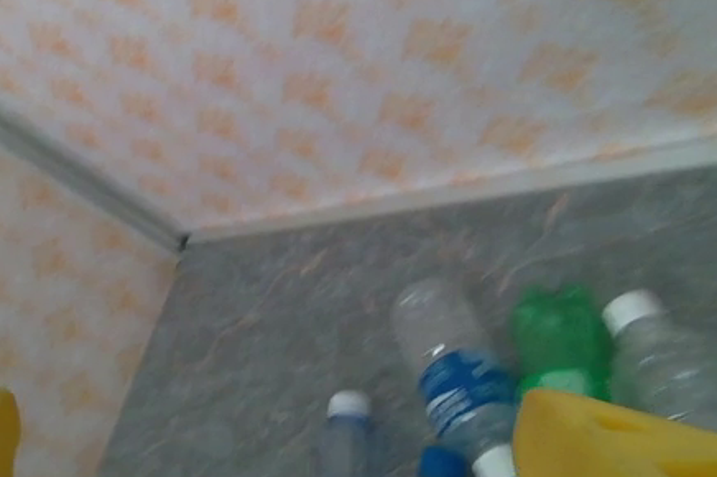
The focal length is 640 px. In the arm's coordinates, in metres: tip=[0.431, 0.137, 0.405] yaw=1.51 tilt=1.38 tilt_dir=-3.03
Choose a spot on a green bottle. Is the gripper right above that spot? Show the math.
Green bottle: pixel (561, 334)
Spot straight below the gripper: below the image
Offset right in the image ≈ -0.036 m
Offset up in the image ≈ 0.205 m
Image right, in the arm's axes = (cos(yaw), sin(yaw)) = (cos(1.51), sin(1.51)) = (0.061, 0.998)
Image up, in the arm's axes = (-sin(yaw), cos(yaw)) = (-0.998, 0.061)
Move = offset right × image right + offset up × image up = -0.036 × (0.061, 0.998) + 0.205 × (-0.998, 0.061) = (-0.207, -0.023) m
New position = tip + move = (0.431, 0.137) + (-0.207, -0.023) = (0.224, 0.114) m
Distance to move = √((-0.207)² + (-0.023)²) = 0.208 m
Lined up (within 0.02 m)? 0.208 ≥ 0.02, so no
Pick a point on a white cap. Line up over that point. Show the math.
White cap: pixel (638, 305)
Spot straight below the gripper: below the image
Offset right in the image ≈ 0.014 m
Offset up in the image ≈ 0.207 m
Image right, in the arm's axes = (cos(yaw), sin(yaw)) = (cos(1.51), sin(1.51)) = (0.061, 0.998)
Image up, in the arm's axes = (-sin(yaw), cos(yaw)) = (-0.998, 0.061)
Move = offset right × image right + offset up × image up = 0.014 × (0.061, 0.998) + 0.207 × (-0.998, 0.061) = (-0.206, 0.027) m
New position = tip + move = (0.431, 0.137) + (-0.206, 0.027) = (0.225, 0.164) m
Distance to move = √((-0.206)² + 0.027²) = 0.208 m
Lined up already (within 0.02 m)? 0.208 ≥ 0.02, so no
